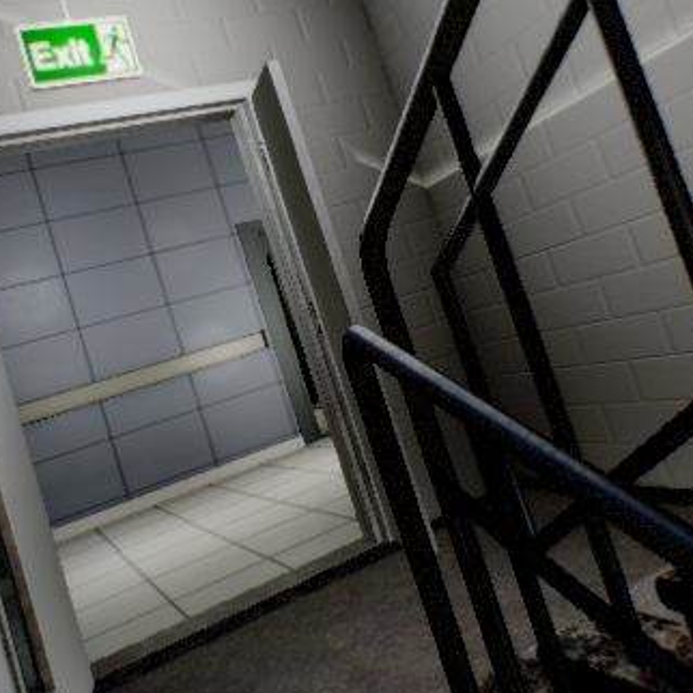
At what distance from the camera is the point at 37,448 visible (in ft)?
17.8

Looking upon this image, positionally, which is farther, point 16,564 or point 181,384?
point 181,384

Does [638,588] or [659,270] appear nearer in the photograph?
[638,588]

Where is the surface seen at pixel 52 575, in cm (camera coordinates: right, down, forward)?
(-101, 78, 231)

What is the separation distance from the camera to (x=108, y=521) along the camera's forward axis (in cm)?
562

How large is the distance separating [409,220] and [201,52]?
1277mm

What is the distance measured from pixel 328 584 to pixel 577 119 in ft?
6.68

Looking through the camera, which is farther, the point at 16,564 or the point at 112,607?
the point at 112,607

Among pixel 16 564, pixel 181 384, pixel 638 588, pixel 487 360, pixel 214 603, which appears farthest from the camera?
pixel 181 384

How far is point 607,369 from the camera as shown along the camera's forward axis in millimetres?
2913

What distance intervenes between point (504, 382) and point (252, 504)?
206 centimetres

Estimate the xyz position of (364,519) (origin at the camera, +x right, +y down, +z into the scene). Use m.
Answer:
(0.06, 0.77, 3.21)

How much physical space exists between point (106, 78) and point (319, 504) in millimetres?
2635

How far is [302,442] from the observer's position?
651cm

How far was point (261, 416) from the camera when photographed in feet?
20.9

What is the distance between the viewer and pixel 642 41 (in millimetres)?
2356

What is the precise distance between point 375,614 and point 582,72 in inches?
81.0

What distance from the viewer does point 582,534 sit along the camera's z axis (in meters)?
2.63

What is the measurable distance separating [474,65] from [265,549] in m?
2.51

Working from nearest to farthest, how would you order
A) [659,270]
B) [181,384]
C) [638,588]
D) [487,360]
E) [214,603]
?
[638,588]
[659,270]
[214,603]
[487,360]
[181,384]

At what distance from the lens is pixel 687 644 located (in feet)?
3.76

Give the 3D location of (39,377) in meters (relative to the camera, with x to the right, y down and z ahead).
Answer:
(-2.57, 0.26, 5.50)

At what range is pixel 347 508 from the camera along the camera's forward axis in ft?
12.7
